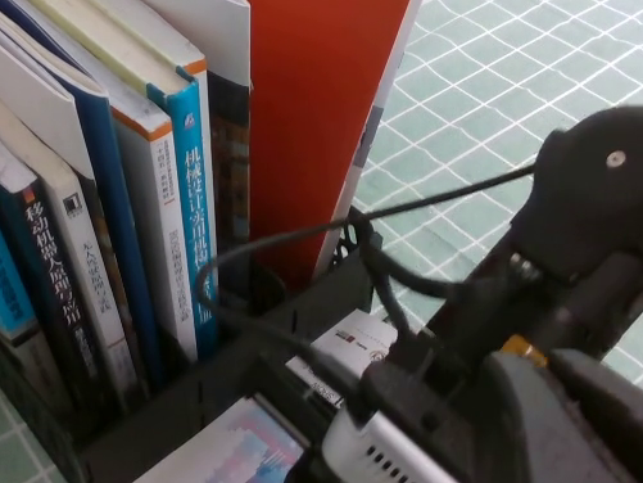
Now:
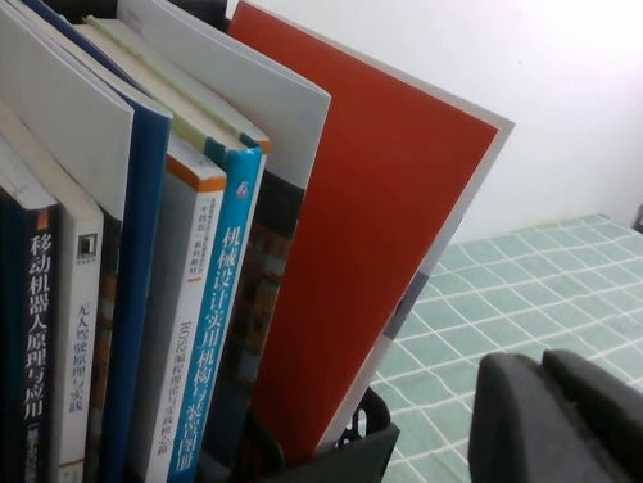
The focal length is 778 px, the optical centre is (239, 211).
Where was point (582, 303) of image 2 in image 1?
[562, 32]
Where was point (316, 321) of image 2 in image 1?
[293, 166]
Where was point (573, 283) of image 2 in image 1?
[553, 11]
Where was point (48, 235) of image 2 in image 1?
[37, 203]
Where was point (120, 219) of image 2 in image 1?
[91, 178]
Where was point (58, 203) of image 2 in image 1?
[37, 177]
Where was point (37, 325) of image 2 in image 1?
[54, 264]
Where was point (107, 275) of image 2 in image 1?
[96, 218]
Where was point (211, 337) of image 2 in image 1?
[198, 230]
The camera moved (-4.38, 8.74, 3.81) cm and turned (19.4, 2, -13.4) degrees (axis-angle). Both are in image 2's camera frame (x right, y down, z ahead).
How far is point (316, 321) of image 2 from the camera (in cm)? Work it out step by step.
Same point in image 1: (293, 166)
Lens distortion: small
Without the rotation = (293, 166) rotated by (-19.4, -2, 13.4) degrees = (245, 444)
Shift in y = 444 - 321 = 123 px
Pixels from centre = 444 - 211 = 233 px
Depth = (focal length · move down - pixels from centre · move ahead) / shift = (778 · 8.74 - 233 · 3.81) / 123 = (6799.72 - 887.73) / 123 = 5911.99 / 123 = 48.1 cm
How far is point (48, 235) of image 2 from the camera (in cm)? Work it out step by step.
Same point in image 1: (37, 203)
Lens distortion: small
Without the rotation = (37, 203) rotated by (-19.4, -2, 13.4) degrees = (-26, 420)
Shift in y = 420 - 235 = 185 px
Pixels from centre = 420 - 211 = 209 px
Depth = (focal length · move down - pixels from centre · move ahead) / shift = (778 · 8.74 - 209 · 3.81) / 185 = (6799.72 - 796.29) / 185 = 6003.43 / 185 = 32.5 cm
